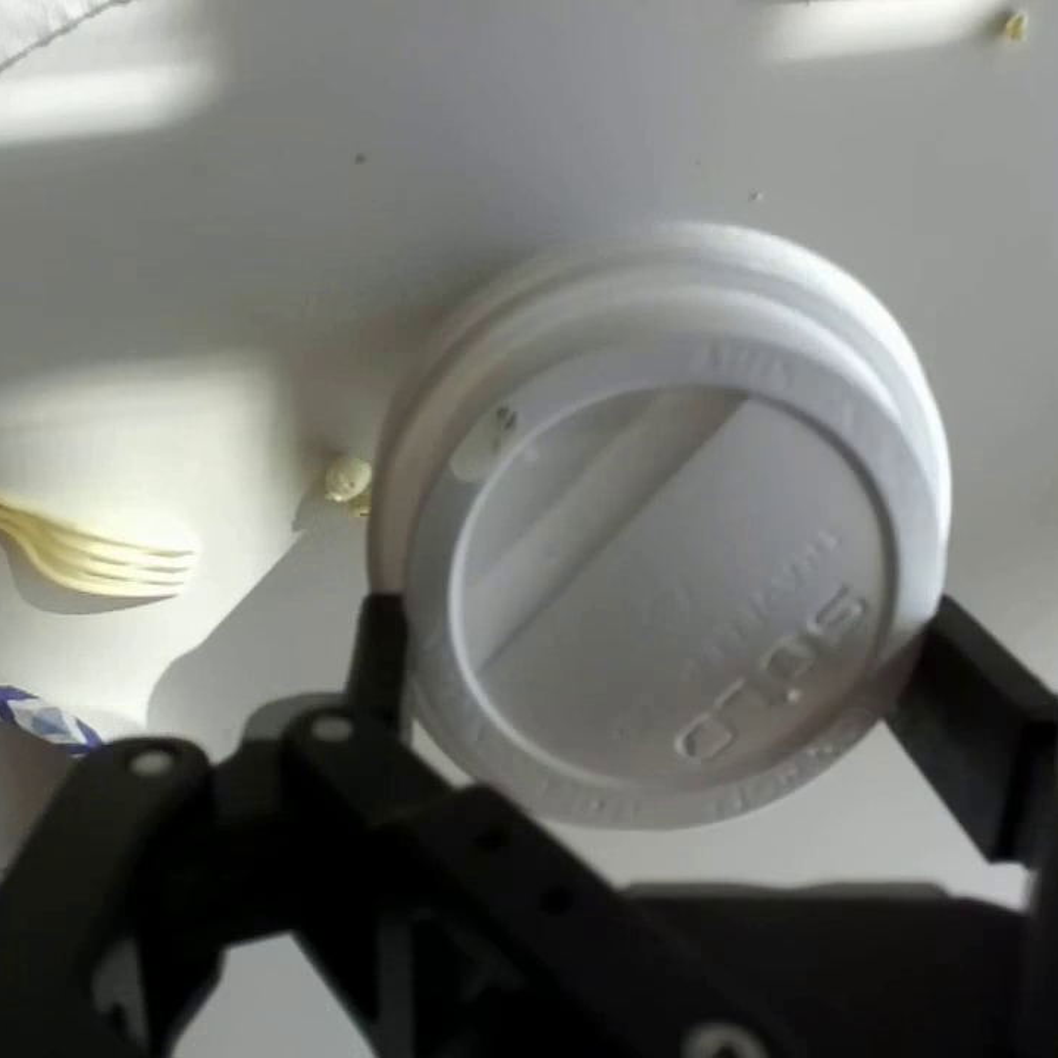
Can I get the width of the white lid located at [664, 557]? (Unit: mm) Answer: 81 millimeters
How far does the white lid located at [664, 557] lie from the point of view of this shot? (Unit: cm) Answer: 15.2 centimeters
